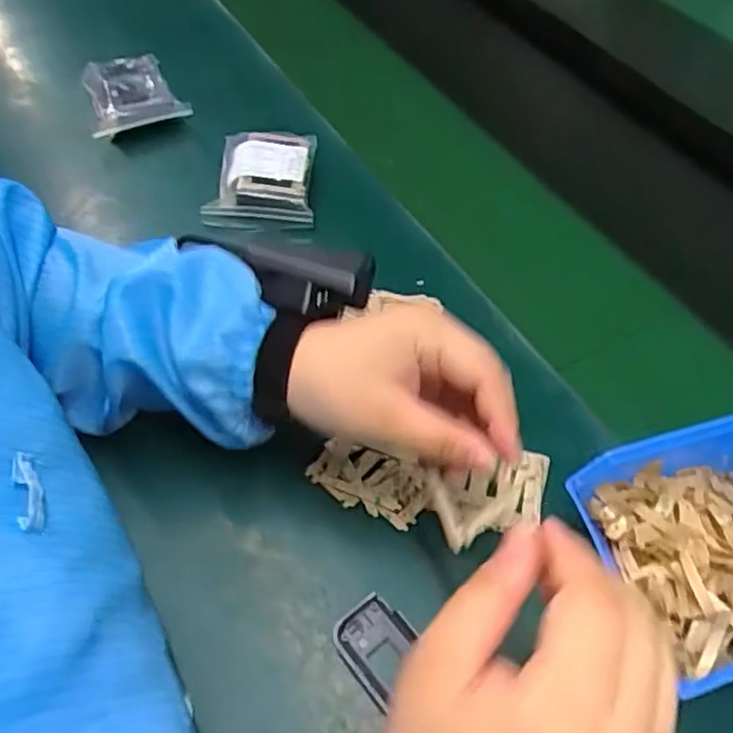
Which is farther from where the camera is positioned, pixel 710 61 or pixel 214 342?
pixel 710 61

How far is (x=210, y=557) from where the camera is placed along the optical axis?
40.1 cm

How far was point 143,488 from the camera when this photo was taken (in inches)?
16.61

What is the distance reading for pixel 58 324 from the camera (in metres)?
0.389

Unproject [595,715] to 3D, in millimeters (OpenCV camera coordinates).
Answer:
(68, 104, 202)

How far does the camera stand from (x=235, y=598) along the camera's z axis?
38.8 centimetres

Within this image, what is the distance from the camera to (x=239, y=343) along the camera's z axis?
0.355m

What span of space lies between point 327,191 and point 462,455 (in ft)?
1.076

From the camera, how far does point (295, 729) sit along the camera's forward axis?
0.350 m

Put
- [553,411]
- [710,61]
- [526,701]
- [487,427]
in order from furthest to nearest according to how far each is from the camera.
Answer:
[710,61], [553,411], [487,427], [526,701]

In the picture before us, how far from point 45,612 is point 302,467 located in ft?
0.617

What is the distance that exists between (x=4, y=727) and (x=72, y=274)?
24.3 cm

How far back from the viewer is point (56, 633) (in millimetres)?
254

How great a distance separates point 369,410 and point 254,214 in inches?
9.61

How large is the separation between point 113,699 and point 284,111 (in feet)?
2.396

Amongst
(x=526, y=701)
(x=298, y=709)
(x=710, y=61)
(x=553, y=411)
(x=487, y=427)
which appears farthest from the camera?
(x=710, y=61)

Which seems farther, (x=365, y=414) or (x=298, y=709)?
(x=365, y=414)

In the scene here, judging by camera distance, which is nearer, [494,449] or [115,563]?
[115,563]

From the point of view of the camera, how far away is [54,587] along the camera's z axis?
0.265 m

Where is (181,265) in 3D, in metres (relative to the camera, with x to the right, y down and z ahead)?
(-0.100, -0.054, 0.366)

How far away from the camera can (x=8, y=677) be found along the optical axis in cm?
23.4

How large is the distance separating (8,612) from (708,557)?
335mm

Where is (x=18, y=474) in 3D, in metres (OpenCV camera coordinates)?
(-0.143, 0.044, 0.279)
